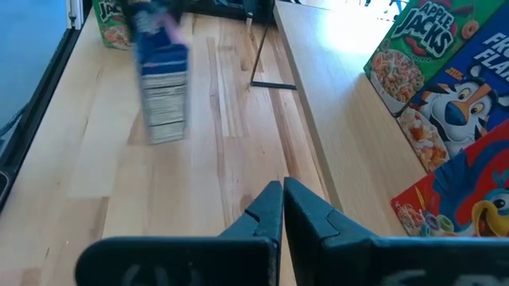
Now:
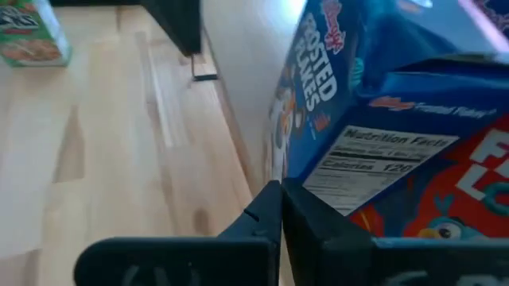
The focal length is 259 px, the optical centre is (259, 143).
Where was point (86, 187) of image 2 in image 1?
[152, 155]
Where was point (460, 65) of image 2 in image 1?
out of view
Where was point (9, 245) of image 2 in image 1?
[88, 189]
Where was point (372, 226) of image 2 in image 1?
[435, 204]
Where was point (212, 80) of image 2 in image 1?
[267, 87]
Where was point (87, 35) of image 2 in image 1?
hidden
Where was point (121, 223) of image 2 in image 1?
[178, 191]
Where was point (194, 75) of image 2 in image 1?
[252, 81]
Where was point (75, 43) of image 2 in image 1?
hidden
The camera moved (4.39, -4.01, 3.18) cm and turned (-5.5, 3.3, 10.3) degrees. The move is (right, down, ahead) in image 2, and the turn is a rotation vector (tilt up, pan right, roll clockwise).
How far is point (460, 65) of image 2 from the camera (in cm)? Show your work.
In image 1: out of view, so can't triangulate
Depth by eye ≈ 7.8 cm
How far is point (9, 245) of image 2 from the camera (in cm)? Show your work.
In image 1: (88, 189)
Lens distortion: small
With the camera's turn undone = (88, 189) rotated by (5.5, -3.3, -10.3) degrees = (78, 197)
Parallax in x = 78 - 9 = 69 px
Pixels from centre = 78 - 259 = -181 px
Depth = (focal length * move right - pixels from centre * move ahead) / parallax = (259 * 4.39 - (-181) * 3.18) / 69 = (1137.01 - (-575.58)) / 69 = 1712.59 / 69 = 24.8 cm
